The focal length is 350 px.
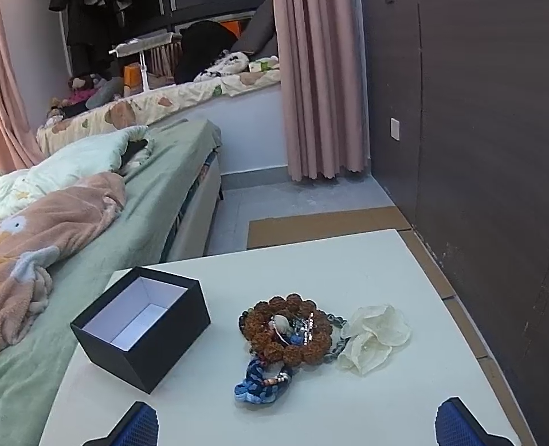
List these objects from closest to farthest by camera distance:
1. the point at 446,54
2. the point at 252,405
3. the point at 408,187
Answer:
the point at 252,405 → the point at 446,54 → the point at 408,187

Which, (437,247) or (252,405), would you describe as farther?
(437,247)

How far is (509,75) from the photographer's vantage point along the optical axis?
0.623m

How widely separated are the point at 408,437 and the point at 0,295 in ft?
1.910

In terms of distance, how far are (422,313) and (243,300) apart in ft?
0.698

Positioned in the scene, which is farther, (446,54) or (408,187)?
(408,187)

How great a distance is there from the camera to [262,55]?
6.203ft

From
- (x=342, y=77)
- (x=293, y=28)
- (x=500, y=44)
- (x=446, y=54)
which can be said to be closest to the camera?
(x=500, y=44)

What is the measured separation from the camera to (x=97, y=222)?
0.731 m

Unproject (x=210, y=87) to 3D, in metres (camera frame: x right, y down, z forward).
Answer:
(-0.351, -0.750, 1.815)

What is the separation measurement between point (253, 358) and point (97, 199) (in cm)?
62.7

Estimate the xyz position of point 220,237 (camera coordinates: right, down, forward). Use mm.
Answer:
(-241, 59, 1570)

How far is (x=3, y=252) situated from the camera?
533mm

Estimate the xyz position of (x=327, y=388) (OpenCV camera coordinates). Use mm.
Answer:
(47, 146, 286)

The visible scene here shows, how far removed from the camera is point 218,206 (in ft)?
6.143

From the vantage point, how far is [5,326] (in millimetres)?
406

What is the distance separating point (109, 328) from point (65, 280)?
0.791 ft

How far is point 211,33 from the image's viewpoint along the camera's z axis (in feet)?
6.835

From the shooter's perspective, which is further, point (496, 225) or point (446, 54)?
point (446, 54)

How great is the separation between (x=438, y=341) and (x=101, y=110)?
2.087m

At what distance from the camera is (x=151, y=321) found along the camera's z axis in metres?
0.408

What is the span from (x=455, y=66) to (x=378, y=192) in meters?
0.965

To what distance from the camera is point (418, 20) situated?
1.028 m
